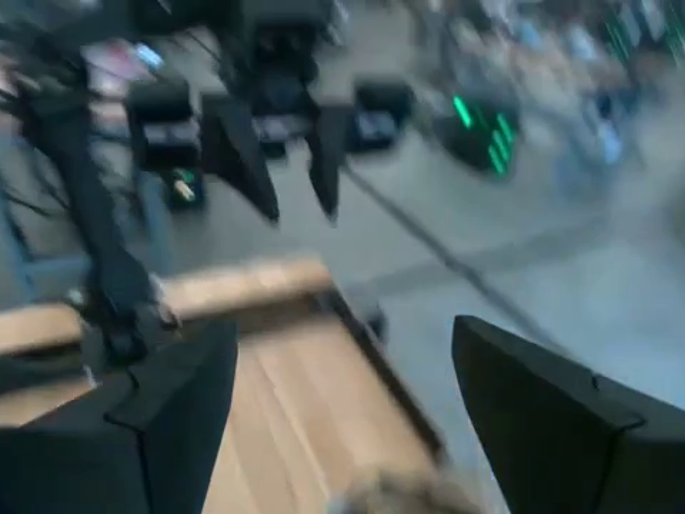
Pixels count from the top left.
Of the spot at (x=441, y=72) and the spot at (x=259, y=76), which one is farther from the camera?

The spot at (x=441, y=72).

Say which is nearer to the lens: the spot at (x=438, y=437) or the spot at (x=201, y=347).

The spot at (x=201, y=347).

What's the distance from my viewpoint to the spot at (x=338, y=256)?

249.8cm.

how far apart the spot at (x=548, y=54) and the spot at (x=201, y=347)

368.8cm.

Tell me the distance from the viewpoint to the spot at (x=548, y=54).

320.6cm.

Tell me if the spot at (x=343, y=489) is beyond 40cm from the camera. Yes or no?

Yes.

I need the actual distance from the spot at (x=438, y=437) to the spot at (x=343, y=489), not the on-screen one.

14.9cm.

